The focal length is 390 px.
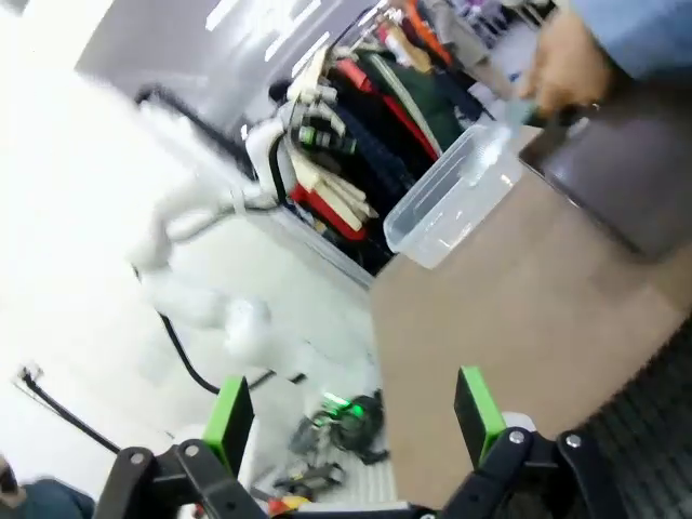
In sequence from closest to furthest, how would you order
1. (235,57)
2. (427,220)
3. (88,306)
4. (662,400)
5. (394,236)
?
1. (662,400)
2. (427,220)
3. (394,236)
4. (88,306)
5. (235,57)

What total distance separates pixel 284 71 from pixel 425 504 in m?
6.745

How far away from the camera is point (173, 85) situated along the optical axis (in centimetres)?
296.1

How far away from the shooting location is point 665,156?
368mm

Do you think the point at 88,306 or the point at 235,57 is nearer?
the point at 88,306

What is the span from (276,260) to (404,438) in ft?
5.139

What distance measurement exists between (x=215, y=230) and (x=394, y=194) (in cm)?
95.9

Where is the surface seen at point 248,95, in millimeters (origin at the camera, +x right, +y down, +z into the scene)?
(-1491, -2606, 5366)

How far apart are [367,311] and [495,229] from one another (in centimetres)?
146.9

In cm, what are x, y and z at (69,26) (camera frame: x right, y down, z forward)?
(-154.4, -134.9, 145.9)

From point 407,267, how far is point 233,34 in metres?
3.376

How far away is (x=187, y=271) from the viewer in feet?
6.580

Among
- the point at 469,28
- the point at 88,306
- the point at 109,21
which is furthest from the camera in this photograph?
the point at 469,28

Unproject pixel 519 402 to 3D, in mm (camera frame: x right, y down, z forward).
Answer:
(200, 156, 404)

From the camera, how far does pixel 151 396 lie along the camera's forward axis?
2177 mm

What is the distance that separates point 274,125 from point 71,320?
79.59 inches

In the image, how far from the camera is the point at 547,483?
0.097m

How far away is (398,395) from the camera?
631 millimetres

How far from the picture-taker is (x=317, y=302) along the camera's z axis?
6.852ft

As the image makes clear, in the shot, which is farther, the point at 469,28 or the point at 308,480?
the point at 469,28

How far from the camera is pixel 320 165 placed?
6.488 feet

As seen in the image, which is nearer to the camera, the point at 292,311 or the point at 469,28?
the point at 292,311

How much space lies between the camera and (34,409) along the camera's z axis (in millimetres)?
1527
